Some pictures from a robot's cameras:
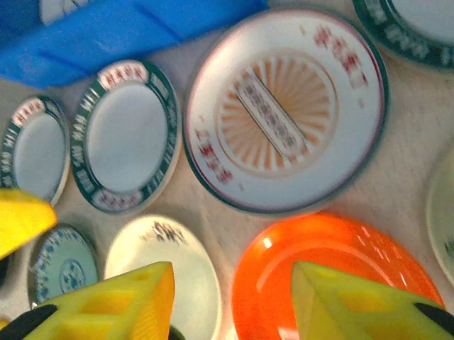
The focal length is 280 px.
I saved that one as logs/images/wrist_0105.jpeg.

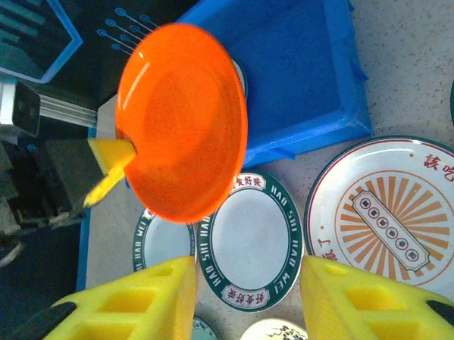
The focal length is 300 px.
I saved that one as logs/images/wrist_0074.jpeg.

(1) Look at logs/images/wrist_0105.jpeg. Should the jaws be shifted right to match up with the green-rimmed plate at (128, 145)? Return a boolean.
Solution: false
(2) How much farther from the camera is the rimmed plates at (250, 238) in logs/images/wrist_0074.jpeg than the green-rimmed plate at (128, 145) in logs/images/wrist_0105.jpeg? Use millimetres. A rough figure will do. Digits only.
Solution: 72
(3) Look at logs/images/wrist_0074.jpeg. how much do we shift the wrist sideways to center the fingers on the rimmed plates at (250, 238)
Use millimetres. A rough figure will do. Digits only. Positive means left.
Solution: -7
